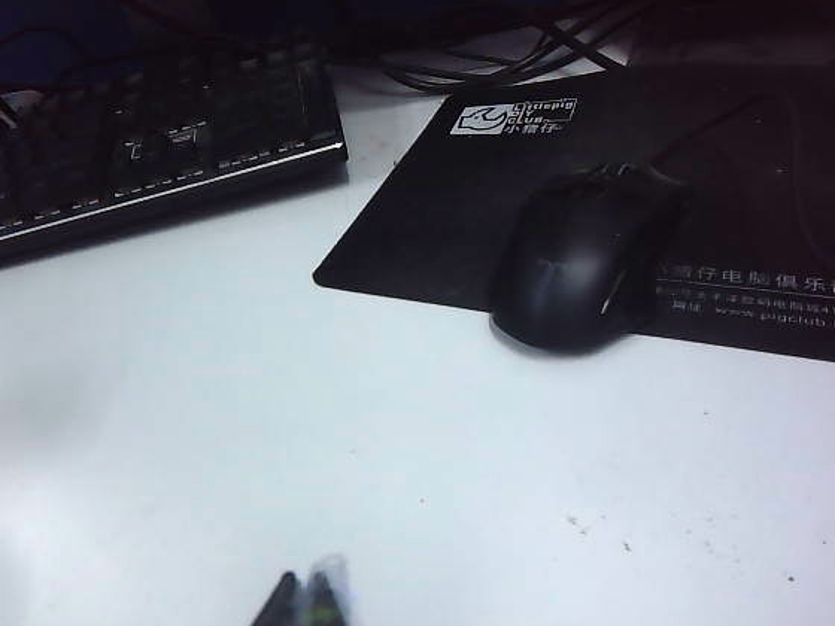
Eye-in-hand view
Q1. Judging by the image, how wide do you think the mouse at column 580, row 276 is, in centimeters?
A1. 6.1 cm.

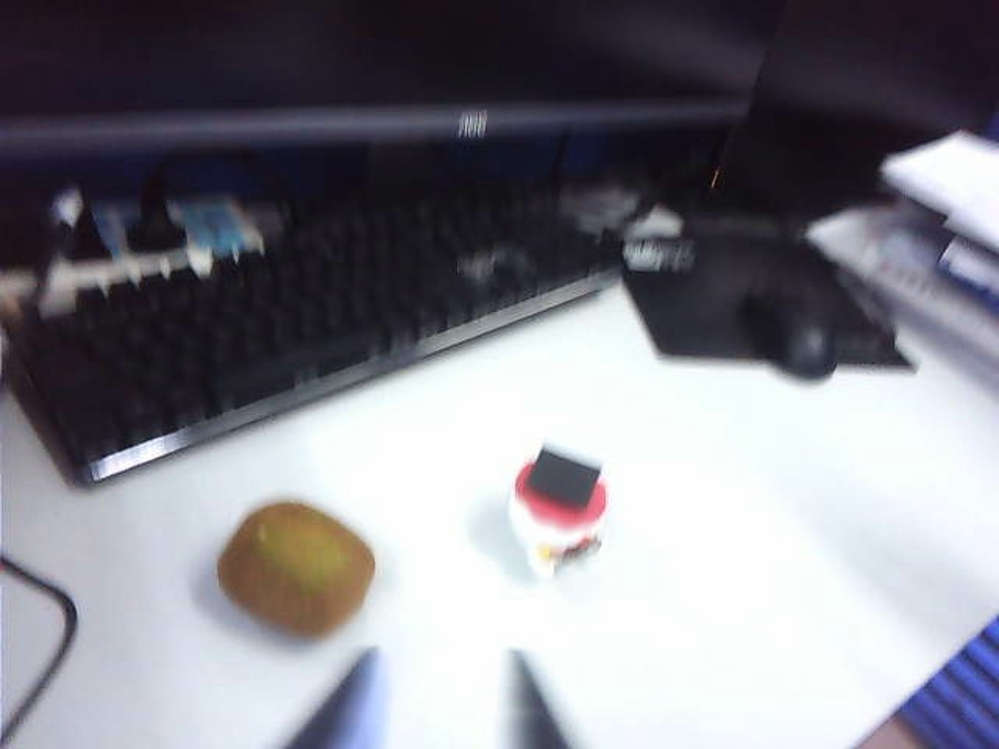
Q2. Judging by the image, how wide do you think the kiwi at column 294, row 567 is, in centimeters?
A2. 6.7 cm.

